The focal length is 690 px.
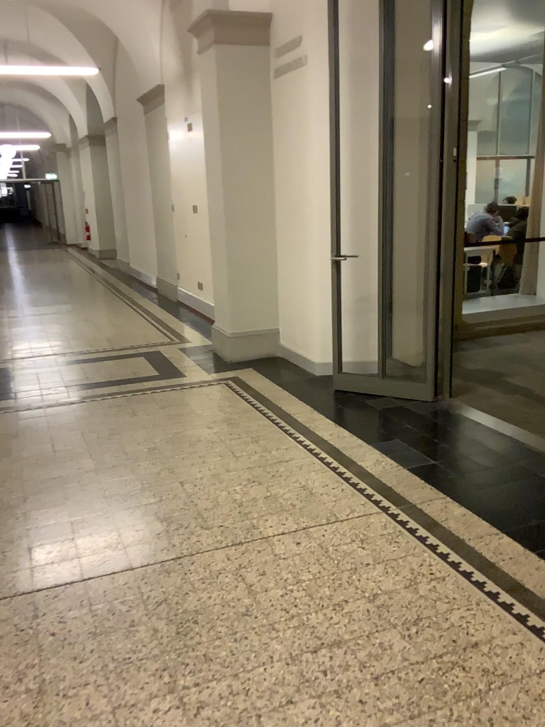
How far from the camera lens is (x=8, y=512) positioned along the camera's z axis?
3.49 m

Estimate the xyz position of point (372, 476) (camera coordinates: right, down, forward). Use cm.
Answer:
(55, 62, 378)

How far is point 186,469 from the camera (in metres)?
3.96

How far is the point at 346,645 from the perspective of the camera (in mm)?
2386

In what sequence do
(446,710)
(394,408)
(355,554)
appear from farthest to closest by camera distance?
(394,408), (355,554), (446,710)

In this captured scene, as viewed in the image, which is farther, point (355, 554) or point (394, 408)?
point (394, 408)

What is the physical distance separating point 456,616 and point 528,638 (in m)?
0.26

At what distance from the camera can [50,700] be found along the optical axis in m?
2.18

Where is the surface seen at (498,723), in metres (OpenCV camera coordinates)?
(0.66, 1.06, 2.02)

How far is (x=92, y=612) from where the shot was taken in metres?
2.62

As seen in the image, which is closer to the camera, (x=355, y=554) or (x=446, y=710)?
(x=446, y=710)

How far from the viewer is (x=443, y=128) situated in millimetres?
4617

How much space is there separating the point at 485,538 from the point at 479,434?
4.45 feet

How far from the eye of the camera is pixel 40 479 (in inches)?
153

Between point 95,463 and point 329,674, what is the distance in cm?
225

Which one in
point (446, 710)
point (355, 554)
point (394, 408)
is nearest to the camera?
point (446, 710)

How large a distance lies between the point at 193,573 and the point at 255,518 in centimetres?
55

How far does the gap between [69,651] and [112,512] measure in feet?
3.54

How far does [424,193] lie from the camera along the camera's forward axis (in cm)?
484

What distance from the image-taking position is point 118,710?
6.97 ft

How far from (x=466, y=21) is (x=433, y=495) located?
3134 mm

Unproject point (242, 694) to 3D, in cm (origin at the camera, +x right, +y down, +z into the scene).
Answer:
(-9, 104, 217)
